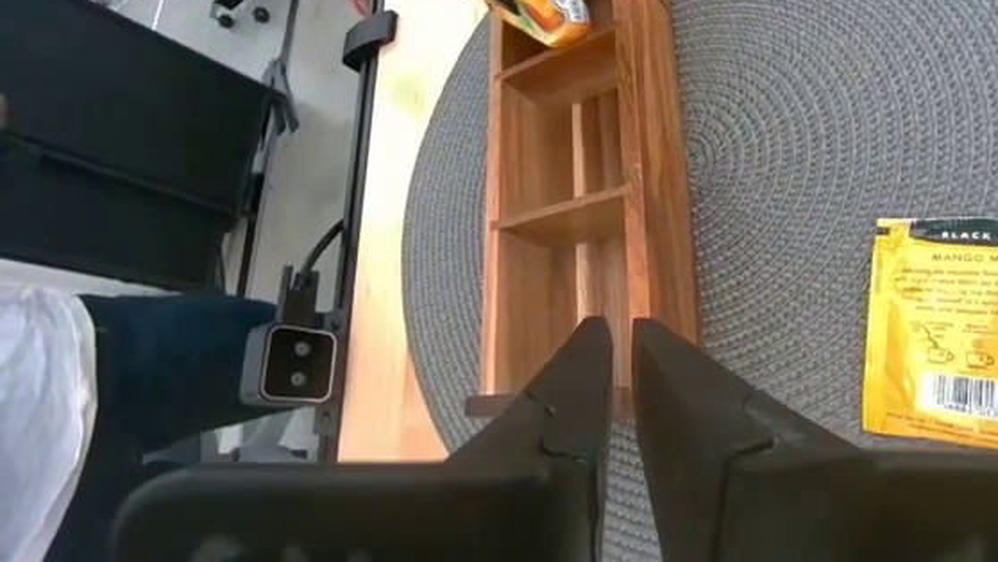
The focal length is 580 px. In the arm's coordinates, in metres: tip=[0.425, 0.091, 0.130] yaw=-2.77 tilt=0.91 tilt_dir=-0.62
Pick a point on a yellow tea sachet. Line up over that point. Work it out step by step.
Yellow tea sachet: pixel (991, 287)
Going straight down, the gripper lands at: (803, 401)
Error right in the picture ≈ 0.064 m
Error up in the picture ≈ 0.032 m
Picture right, in the arm's axes = (cos(yaw), sin(yaw)) = (cos(-2.77), sin(-2.77)) = (-0.932, -0.363)
Picture up, in the arm's axes = (-sin(yaw), cos(yaw)) = (0.363, -0.932)
Move = error right × picture right + error up × picture up = 0.064 × (-0.932, -0.363) + 0.032 × (0.363, -0.932) = (-0.048, -0.053) m
Goal = tip + move = (0.425, 0.091) + (-0.048, -0.053) = (0.377, 0.038) m
Length of the move = √((-0.048)² + (-0.053)²) = 0.072 m
Already lined up (within 0.02 m)? 0.072 ≥ 0.02, so no
